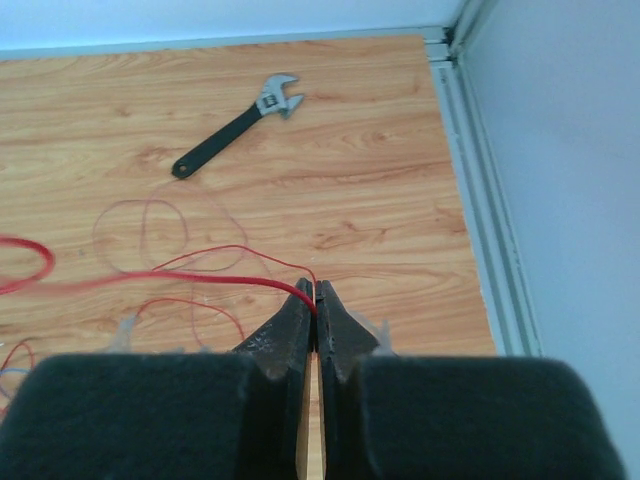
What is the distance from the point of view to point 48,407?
31 millimetres

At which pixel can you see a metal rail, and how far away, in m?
(480, 200), 0.490 m

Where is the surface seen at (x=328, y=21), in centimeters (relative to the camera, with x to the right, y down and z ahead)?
(1.5, -29.5, 52.7)

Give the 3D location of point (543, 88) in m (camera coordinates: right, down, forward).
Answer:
(0.247, -0.162, 0.420)

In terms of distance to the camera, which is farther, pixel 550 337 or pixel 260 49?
pixel 260 49

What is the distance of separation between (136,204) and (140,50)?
219mm

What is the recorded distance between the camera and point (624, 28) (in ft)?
1.06

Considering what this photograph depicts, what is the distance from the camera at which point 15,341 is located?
399 mm

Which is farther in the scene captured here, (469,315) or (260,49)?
(260,49)

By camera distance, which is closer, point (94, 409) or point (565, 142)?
point (94, 409)

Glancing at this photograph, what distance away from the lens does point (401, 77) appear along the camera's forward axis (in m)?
0.51

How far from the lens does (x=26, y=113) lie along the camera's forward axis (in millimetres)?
467

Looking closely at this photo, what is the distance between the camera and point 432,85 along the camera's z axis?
511 millimetres

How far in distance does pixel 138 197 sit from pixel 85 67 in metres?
0.19

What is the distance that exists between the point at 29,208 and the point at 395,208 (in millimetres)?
421

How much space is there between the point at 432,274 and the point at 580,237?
150 millimetres

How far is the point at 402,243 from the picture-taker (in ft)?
1.48

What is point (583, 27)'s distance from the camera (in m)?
0.36
